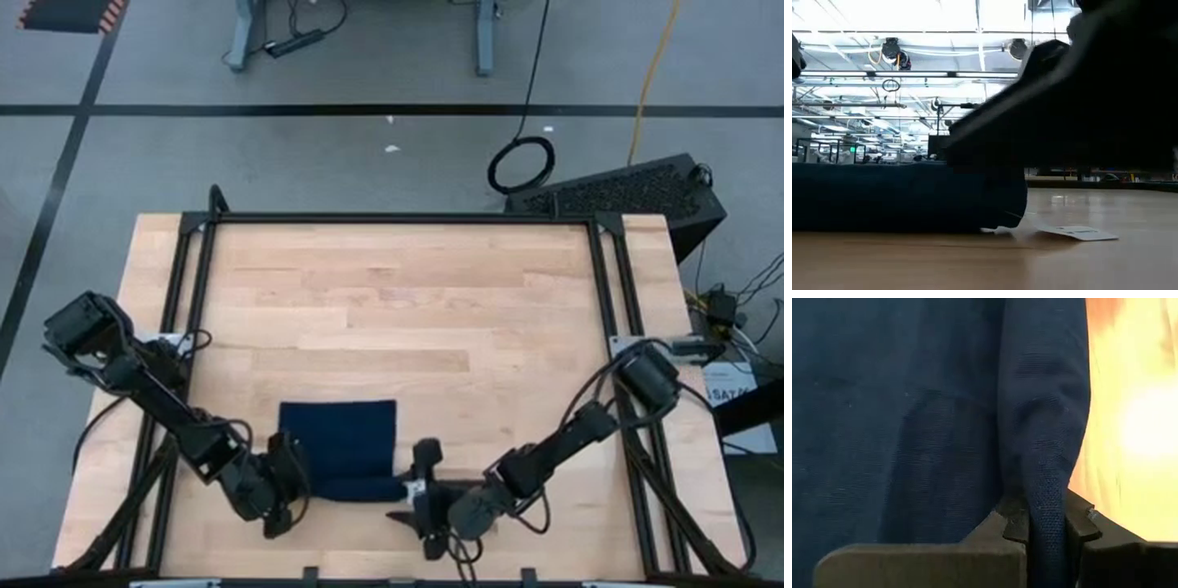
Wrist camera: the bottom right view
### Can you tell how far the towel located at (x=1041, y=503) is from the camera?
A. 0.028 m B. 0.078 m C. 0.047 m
B

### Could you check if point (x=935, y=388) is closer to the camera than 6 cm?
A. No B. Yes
A

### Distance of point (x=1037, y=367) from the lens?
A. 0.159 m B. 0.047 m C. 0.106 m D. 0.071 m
C

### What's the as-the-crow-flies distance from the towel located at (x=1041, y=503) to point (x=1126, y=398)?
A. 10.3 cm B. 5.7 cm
A

